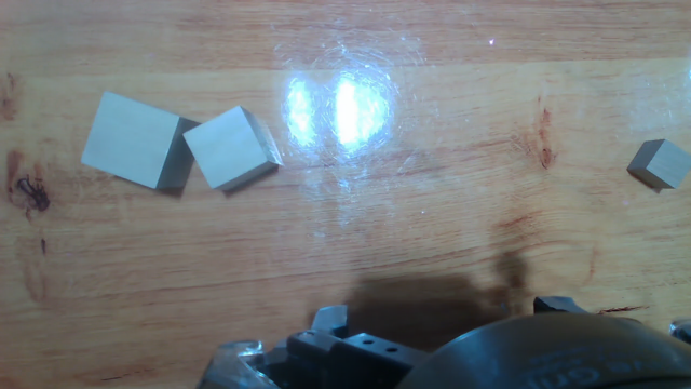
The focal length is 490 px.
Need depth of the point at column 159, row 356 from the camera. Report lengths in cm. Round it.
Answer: About 43 centimeters.
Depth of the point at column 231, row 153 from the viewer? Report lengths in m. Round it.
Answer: About 0.38 meters.
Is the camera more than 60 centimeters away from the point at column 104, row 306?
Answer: No.
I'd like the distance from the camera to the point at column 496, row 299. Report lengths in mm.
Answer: About 428 millimeters.
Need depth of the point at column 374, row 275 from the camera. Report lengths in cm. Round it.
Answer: About 43 centimeters.
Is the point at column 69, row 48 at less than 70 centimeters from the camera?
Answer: Yes.
